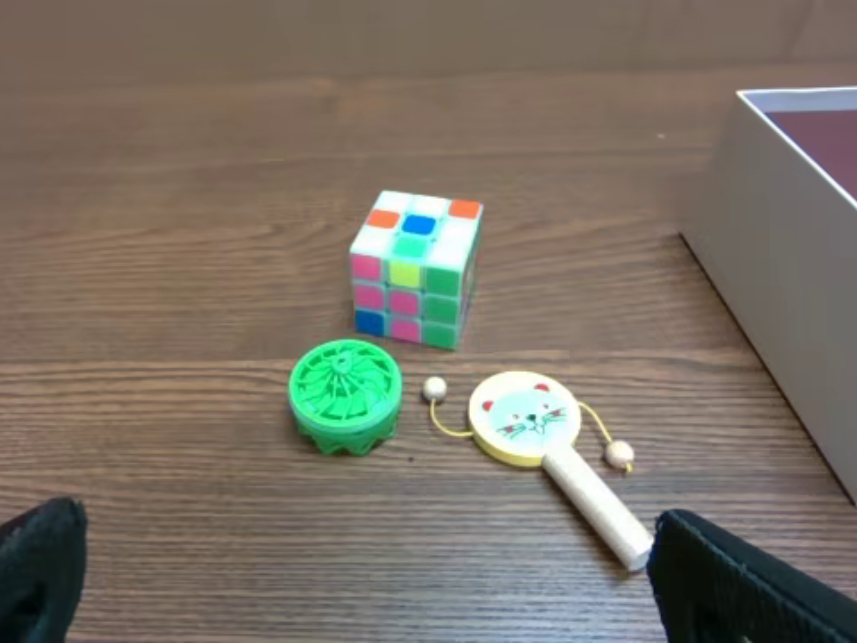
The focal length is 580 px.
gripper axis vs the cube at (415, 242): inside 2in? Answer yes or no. Yes
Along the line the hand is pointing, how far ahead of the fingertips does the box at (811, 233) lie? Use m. 0.173m
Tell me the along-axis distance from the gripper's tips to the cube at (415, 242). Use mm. 200mm
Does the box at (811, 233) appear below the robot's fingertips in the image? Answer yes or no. No
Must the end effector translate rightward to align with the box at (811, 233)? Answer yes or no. Yes
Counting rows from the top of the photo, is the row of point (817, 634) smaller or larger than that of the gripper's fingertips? Larger
